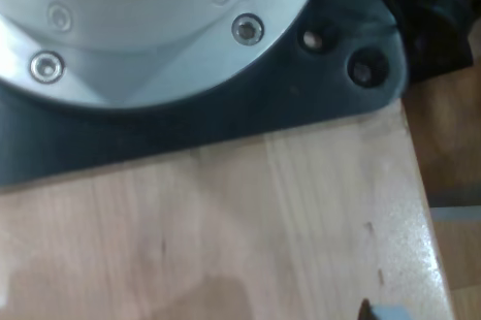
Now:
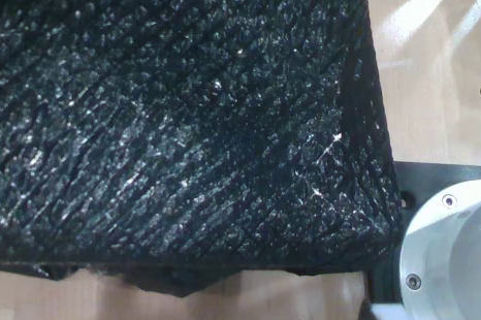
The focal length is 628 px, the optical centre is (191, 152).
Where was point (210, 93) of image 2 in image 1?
out of view
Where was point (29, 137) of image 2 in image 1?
out of view
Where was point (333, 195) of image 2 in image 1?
out of view
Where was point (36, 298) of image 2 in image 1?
out of view
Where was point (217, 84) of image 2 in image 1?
out of view
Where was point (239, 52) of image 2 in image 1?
out of view
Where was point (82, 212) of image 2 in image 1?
out of view
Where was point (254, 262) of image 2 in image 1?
out of view
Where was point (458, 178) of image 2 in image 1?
out of view
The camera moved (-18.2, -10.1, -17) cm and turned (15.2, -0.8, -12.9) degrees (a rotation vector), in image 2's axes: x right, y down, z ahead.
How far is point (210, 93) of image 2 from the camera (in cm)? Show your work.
Match in image 1: out of view, so can't triangulate
Estimated depth: about 28.4 cm
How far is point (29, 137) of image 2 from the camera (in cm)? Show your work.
Match in image 1: out of view, so can't triangulate
Estimated depth: about 26.6 cm
